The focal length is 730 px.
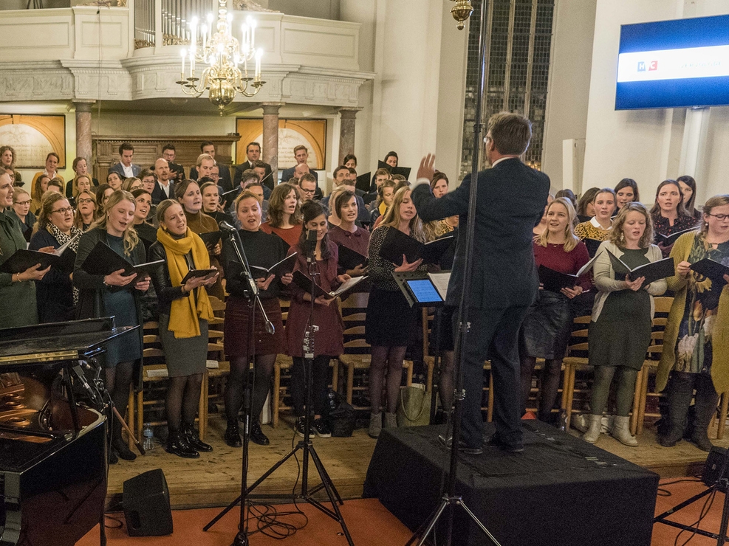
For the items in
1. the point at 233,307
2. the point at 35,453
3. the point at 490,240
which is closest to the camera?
the point at 35,453

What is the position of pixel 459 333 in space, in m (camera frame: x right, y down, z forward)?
(0.37, 0.24, 2.84)

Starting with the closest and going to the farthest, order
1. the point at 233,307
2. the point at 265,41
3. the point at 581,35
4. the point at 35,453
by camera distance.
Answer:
1. the point at 35,453
2. the point at 233,307
3. the point at 265,41
4. the point at 581,35

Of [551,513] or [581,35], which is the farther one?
[581,35]

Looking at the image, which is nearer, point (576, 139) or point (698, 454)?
point (698, 454)

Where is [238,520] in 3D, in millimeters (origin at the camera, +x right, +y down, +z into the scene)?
(-632, 1240, 3657)

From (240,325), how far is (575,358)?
2.22 m

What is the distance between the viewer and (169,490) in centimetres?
378

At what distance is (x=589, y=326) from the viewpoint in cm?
471

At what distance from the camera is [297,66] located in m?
11.4

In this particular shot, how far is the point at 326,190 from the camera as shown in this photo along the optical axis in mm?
13920

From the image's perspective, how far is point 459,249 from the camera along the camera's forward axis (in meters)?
3.31

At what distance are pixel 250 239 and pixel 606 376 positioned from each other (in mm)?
2408

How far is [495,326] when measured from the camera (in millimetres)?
3351

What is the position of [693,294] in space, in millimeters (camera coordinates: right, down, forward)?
(2090, 134, 4654)

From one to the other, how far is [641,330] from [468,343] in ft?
5.73

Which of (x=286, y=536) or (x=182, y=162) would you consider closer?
(x=286, y=536)

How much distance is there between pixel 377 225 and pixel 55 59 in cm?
878

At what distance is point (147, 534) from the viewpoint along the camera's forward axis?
3.43 metres

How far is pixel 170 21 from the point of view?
37.8 ft

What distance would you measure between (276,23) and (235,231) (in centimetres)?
894

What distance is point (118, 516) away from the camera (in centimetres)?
364

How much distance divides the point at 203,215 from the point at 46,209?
1.23 metres
